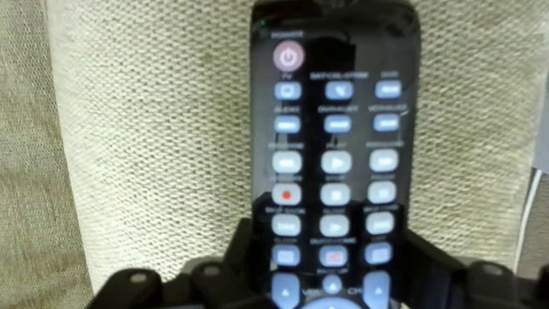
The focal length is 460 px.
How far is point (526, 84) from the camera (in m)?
0.201
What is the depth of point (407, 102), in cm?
13.3
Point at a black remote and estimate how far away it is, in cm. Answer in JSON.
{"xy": [336, 42], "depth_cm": 12.7}
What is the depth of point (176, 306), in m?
0.116
